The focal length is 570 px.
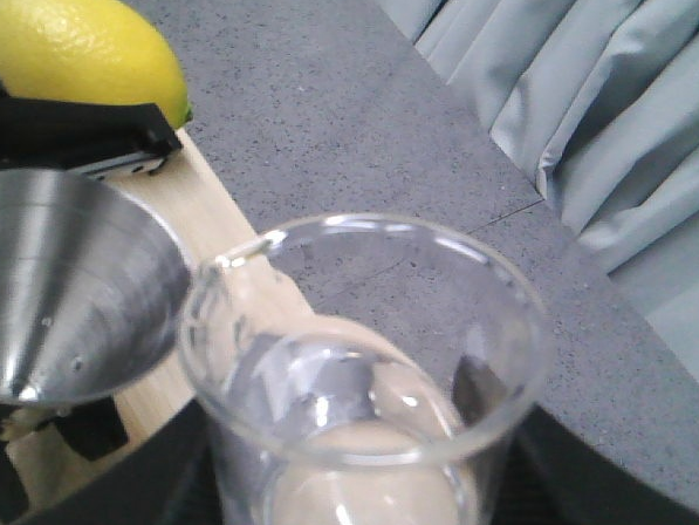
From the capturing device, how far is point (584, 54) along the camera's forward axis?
448 mm

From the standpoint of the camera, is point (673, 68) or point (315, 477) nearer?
point (315, 477)

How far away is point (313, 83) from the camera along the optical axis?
42.7cm

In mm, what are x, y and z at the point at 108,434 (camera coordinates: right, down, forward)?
(-59, 42, 144)

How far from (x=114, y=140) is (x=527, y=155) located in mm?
412

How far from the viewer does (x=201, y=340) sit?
0.080 meters

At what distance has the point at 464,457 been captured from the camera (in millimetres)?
107

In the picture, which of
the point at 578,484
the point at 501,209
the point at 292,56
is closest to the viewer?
the point at 578,484

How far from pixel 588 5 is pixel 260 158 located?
11.71 inches

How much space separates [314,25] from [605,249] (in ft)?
1.024

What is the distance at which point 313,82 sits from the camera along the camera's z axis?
428 millimetres

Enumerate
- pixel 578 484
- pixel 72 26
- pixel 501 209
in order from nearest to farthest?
pixel 578 484 → pixel 72 26 → pixel 501 209

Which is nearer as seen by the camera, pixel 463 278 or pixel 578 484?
pixel 578 484

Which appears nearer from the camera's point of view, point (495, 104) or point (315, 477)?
point (315, 477)

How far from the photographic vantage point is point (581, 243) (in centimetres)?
50.3

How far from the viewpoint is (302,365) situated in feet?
0.320

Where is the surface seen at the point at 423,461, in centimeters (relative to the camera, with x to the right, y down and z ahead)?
(1.1, 2.9, 8.6)

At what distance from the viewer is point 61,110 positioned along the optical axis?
162 millimetres

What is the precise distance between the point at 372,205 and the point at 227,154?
0.101 meters

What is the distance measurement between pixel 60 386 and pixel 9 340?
0.044 ft

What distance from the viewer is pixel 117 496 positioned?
71mm

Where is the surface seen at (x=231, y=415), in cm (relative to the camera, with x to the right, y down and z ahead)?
(-1.9, 2.4, 9.1)

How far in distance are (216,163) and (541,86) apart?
0.308 metres
